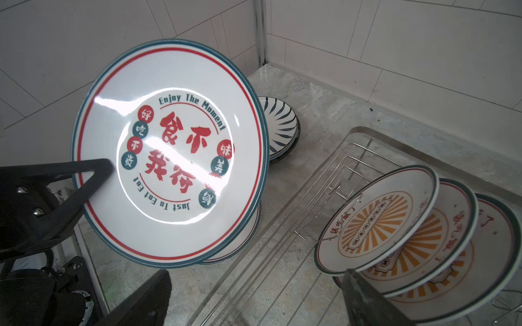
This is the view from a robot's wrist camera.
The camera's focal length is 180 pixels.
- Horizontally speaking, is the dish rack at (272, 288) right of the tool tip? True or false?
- true
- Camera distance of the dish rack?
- 308 millimetres
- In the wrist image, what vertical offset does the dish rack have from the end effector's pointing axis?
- down: 211 millimetres
